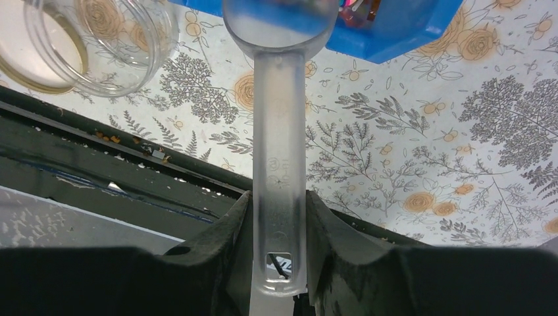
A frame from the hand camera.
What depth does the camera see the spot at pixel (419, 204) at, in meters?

0.379 meters.

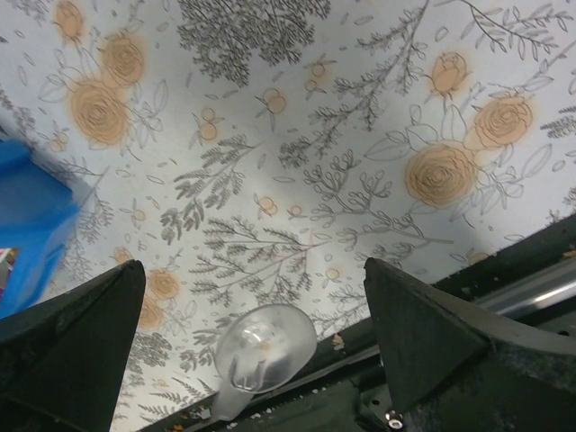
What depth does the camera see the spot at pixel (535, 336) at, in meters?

0.078 meters.

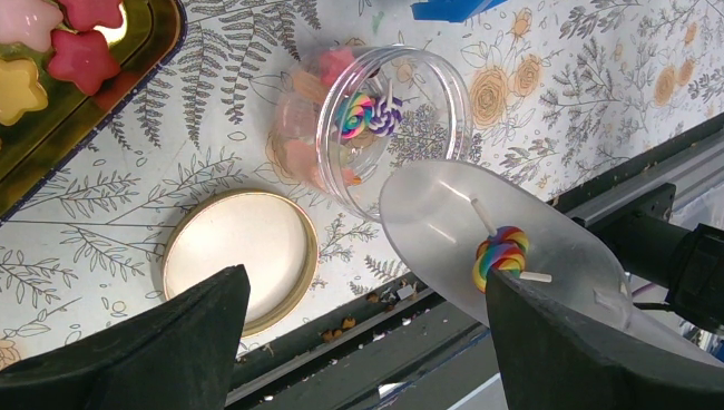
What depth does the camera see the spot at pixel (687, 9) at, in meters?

0.452 meters.

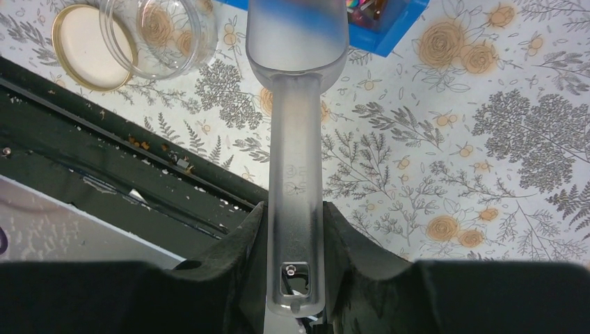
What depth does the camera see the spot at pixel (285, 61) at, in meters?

0.126 meters.

